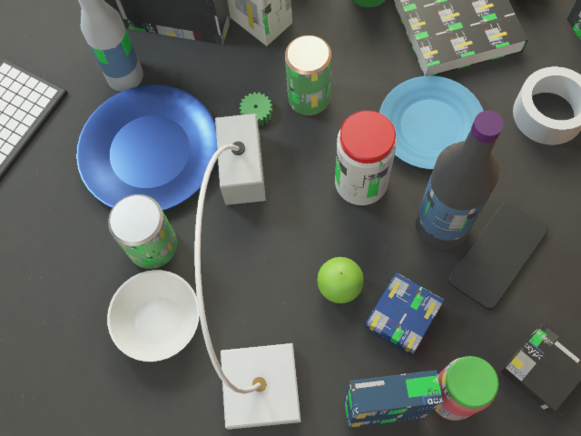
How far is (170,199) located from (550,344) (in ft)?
1.845

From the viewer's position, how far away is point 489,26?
1110 millimetres

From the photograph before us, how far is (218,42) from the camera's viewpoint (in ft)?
3.774

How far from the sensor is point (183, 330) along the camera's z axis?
38.38 inches

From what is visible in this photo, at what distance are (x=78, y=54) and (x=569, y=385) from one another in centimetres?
89.2

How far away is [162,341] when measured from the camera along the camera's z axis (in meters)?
0.976

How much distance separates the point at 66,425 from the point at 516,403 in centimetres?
59.9

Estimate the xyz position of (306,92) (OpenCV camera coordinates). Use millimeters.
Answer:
(23, -184, 1034)

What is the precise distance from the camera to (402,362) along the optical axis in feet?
3.144

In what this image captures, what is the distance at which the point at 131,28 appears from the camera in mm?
1171

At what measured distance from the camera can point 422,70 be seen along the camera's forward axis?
1122 mm

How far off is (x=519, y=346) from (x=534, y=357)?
36mm

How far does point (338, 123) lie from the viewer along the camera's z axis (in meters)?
1.095

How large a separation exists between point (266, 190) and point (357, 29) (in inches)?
12.54

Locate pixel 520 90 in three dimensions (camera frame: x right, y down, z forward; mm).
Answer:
(355, -197, 1104)

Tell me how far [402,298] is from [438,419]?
163mm

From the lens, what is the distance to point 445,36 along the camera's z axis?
110.6 centimetres

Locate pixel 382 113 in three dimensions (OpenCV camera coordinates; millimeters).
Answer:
(140, -160, 1081)
